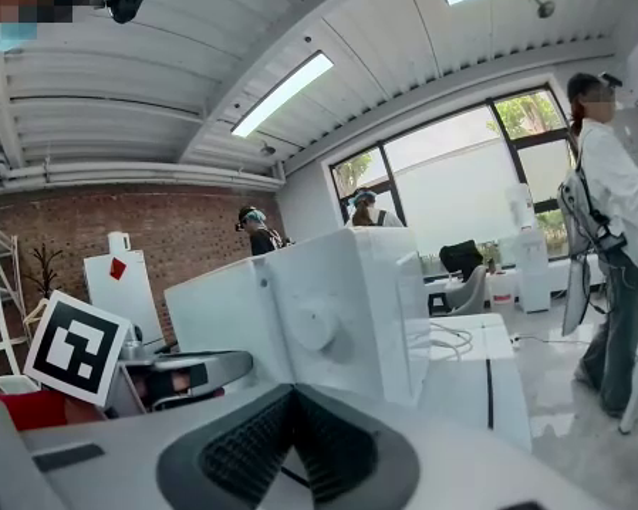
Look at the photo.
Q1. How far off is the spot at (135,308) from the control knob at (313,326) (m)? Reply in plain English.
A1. The direct distance between the control knob at (313,326) and the spot at (135,308) works out to 1.88 m.

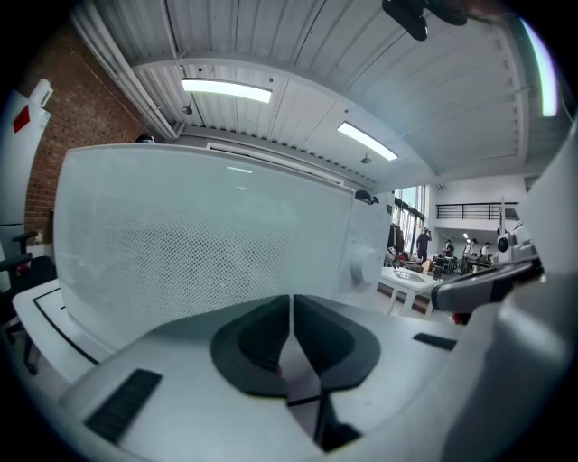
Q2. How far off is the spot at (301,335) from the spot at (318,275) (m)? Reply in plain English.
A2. The direct distance between the spot at (318,275) and the spot at (301,335) works out to 0.05 m.

